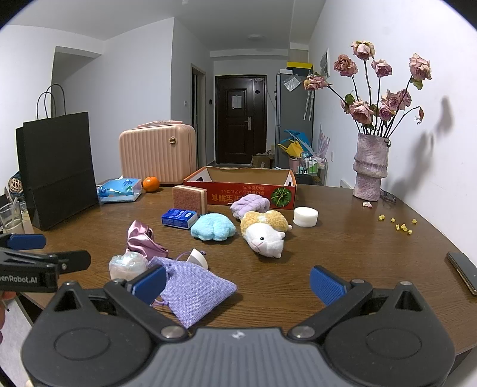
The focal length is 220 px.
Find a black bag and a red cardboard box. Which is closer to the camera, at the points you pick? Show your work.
Black bag: pixel (53, 148), depth ≈ 45.9 cm
Red cardboard box: pixel (226, 184), depth ≈ 61.5 cm
Compare the depths: 45.9 < 61.5
Closer to the camera: black bag
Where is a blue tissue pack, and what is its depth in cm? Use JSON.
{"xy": [178, 218], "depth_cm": 50.2}
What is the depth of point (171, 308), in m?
0.26
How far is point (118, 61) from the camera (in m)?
2.44
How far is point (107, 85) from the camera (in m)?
2.60
